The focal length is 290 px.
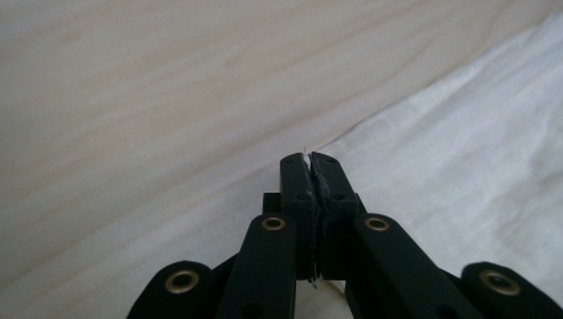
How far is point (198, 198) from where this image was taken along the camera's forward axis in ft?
0.40

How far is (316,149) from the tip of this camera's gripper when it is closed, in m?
0.02

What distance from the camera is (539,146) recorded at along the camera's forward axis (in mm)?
134

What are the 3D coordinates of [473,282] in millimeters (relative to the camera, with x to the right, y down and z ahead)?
(38, 24, 57)

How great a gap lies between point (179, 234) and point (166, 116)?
0.06m

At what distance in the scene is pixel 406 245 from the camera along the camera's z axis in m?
0.07

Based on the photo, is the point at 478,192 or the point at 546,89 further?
the point at 546,89

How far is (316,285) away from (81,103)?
0.14 m

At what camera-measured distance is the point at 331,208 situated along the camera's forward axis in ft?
0.26

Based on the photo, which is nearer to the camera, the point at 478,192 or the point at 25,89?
the point at 478,192

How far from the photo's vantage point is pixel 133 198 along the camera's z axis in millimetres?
122

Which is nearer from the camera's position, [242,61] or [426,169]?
[426,169]

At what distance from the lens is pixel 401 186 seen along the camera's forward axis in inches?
4.91

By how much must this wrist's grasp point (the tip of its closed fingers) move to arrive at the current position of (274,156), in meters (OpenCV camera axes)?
(-0.013, -0.009, 0.018)

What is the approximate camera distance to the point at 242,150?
0.435ft

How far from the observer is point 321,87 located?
150mm

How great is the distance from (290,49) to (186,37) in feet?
0.20

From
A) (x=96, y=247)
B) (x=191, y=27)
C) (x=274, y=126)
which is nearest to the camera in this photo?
(x=96, y=247)

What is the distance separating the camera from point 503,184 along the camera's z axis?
0.12 meters

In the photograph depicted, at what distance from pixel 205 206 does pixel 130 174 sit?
0.124 ft

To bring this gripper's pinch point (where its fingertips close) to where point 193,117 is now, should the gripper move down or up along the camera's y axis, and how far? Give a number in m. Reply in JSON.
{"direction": "up", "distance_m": 0.028}

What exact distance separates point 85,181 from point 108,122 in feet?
0.10

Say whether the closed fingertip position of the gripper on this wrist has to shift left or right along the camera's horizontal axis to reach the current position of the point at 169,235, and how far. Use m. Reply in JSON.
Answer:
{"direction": "left", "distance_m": 0.054}

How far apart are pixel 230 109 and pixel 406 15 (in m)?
0.13

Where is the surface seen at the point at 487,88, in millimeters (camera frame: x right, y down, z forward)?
(108, -38, 150)

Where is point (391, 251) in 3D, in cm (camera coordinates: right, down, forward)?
(2.4, 2.0, 6.3)

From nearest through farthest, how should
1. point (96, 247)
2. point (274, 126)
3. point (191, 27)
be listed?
point (96, 247) < point (274, 126) < point (191, 27)
